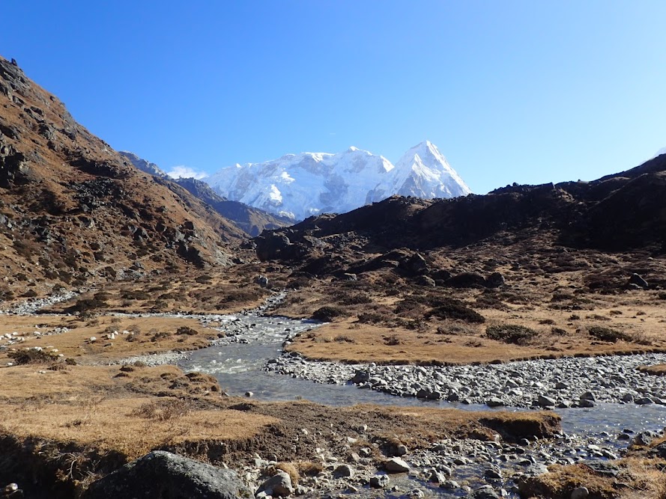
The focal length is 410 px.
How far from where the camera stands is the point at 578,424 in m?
15.9

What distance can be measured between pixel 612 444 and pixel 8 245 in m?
94.1

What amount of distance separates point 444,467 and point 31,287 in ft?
252

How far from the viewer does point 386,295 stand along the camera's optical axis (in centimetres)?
6837

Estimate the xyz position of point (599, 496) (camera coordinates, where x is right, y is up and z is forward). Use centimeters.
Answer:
(607, -563, 924)

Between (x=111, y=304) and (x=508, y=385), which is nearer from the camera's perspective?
(x=508, y=385)

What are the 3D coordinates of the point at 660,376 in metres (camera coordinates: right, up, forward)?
(18.72, -7.31, 23.18)

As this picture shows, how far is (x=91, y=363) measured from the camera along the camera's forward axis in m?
28.7

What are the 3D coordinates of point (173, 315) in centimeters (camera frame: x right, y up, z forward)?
(-2156, -899, 5583)

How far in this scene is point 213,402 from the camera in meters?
17.3

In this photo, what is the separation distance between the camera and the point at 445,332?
39.3 meters

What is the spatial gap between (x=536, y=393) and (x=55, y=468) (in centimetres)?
1992

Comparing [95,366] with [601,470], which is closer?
[601,470]

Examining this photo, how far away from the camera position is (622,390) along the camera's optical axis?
2066 centimetres

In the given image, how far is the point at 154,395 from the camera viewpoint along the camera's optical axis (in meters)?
18.6

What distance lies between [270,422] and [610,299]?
200 ft

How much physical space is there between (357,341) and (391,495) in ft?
86.1

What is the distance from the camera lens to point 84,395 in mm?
17614

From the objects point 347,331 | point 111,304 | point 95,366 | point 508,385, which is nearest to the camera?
point 508,385

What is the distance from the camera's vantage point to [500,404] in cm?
1876

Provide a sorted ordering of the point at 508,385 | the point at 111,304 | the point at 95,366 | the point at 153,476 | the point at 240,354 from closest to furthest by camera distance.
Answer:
the point at 153,476, the point at 508,385, the point at 95,366, the point at 240,354, the point at 111,304

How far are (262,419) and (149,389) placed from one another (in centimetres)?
822

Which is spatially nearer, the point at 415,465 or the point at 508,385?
the point at 415,465
